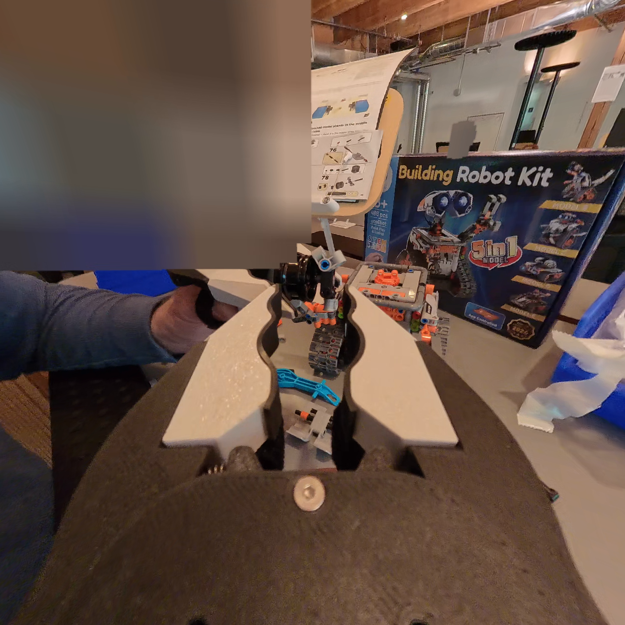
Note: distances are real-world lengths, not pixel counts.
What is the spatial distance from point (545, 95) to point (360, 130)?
19.670 feet

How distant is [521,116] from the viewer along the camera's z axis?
8.185ft

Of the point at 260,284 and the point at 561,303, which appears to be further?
the point at 561,303

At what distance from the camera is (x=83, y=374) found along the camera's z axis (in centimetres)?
35.4

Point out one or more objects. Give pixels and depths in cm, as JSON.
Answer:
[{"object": "kit box", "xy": [490, 236], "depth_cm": 34.5}, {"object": "blue pin", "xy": [325, 262], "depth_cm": 15.3}, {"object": "stand", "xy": [389, 156], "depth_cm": 41.4}, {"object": "wheel", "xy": [297, 275], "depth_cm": 15.6}]

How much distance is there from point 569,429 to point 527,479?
30.3cm

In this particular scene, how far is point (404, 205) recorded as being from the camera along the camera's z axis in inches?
16.94

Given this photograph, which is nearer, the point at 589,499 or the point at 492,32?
the point at 589,499

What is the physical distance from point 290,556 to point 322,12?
22.142ft

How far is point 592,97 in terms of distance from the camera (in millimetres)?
4203

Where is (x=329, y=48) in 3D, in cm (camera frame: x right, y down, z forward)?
(31.3, -492.3, 489.9)

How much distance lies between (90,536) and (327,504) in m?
0.043

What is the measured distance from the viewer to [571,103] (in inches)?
172.53

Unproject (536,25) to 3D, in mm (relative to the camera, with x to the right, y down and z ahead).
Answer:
(3672, -4706, 4296)

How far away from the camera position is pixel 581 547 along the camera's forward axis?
189 millimetres

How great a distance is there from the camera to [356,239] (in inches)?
30.70

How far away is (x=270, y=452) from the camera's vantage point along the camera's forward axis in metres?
0.254
